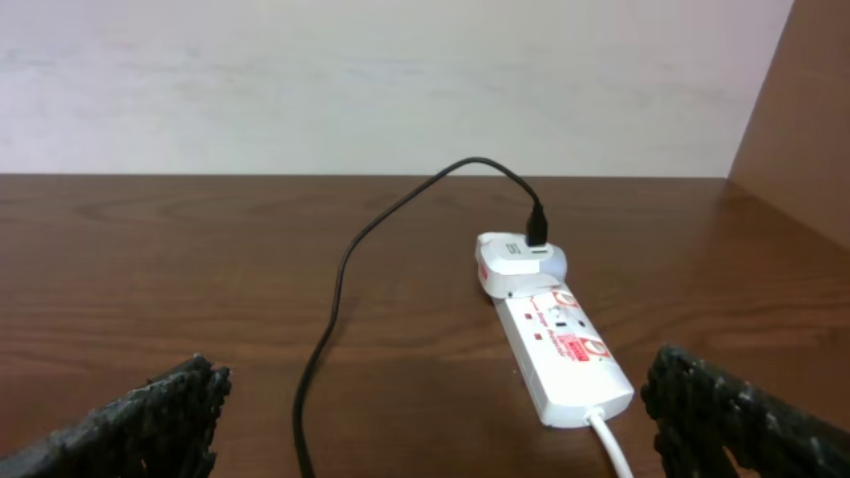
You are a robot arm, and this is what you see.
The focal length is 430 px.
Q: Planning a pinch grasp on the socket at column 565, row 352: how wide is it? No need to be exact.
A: Around 7 centimeters across.
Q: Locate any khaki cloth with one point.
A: The camera can't see the khaki cloth from here.
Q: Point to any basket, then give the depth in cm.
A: I can't find the basket in this picture.
